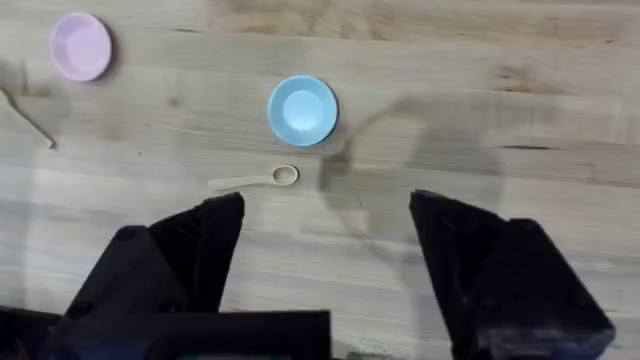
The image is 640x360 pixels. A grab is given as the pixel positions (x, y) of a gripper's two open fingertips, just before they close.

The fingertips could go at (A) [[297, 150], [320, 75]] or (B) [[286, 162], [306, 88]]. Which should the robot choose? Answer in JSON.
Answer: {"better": "A", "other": "finger_hits_object"}

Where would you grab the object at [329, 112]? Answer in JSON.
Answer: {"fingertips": [[293, 149], [313, 72]]}

